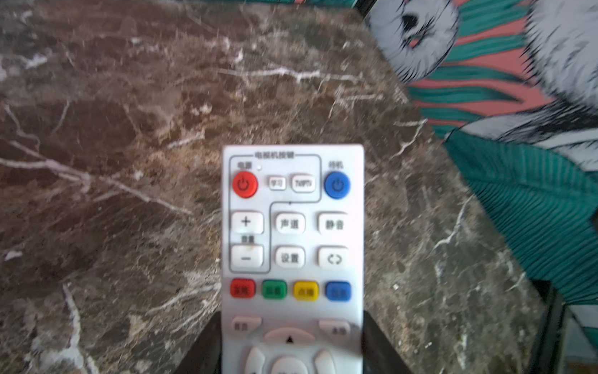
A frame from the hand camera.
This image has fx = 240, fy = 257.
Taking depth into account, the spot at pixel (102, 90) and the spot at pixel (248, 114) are 6.3 inches apart.
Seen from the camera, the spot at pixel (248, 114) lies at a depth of 12.7 inches.
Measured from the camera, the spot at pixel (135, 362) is 7.4 inches away.
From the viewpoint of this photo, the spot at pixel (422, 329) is 13.1 inches away.
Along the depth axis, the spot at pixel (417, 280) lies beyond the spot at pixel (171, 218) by 4.9 inches.
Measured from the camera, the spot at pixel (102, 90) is 9.7 inches away.
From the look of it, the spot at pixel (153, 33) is 11.8 inches from the camera.
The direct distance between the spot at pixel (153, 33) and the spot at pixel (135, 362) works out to 13.2 inches.
